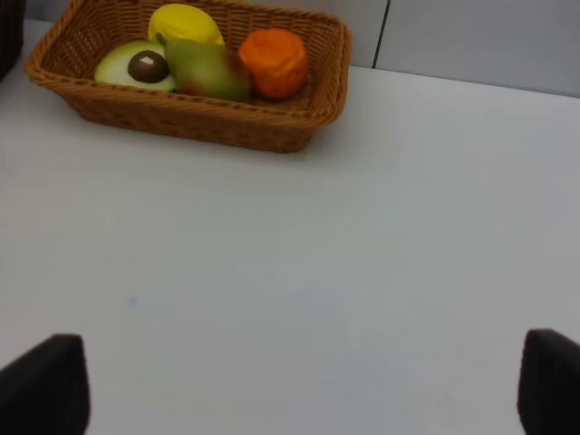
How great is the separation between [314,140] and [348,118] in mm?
57

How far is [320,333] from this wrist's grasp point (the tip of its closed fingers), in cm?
30.4

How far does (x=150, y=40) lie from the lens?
0.578 metres

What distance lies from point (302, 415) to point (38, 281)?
228 mm

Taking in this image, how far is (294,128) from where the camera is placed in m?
0.489

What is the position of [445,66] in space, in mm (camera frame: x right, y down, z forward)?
(187, -184, 657)

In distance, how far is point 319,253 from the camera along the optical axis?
47.1 centimetres

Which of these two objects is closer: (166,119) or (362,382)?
(362,382)

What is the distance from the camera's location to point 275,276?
45.0 centimetres

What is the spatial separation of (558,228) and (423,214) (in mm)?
126

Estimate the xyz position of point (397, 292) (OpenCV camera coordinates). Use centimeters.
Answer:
(8.9, 5.9, 45.0)

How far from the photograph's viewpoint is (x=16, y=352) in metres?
0.388

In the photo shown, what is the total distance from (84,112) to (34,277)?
7.11 inches

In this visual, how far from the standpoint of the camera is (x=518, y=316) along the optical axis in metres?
0.445

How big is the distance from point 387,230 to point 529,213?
0.474ft

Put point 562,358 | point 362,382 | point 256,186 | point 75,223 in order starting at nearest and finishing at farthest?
1. point 562,358
2. point 362,382
3. point 75,223
4. point 256,186

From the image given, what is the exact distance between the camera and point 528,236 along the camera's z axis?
1.656 feet

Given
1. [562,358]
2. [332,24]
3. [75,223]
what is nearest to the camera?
[562,358]

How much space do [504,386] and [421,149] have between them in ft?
0.859

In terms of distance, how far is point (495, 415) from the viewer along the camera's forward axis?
0.387 metres

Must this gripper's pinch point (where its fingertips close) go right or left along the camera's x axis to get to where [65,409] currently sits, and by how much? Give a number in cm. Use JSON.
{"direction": "left", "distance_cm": 4.8}

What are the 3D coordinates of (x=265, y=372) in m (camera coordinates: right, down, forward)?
(-0.016, 0.108, 0.393)

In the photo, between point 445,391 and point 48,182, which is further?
point 48,182

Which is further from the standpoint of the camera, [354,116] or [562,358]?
[354,116]

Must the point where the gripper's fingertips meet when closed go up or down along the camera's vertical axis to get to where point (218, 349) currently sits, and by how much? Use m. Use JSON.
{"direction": "down", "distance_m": 0.064}

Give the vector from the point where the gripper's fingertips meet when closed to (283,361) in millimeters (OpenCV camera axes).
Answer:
(-9, 72, 281)

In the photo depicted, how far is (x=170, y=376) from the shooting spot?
385mm
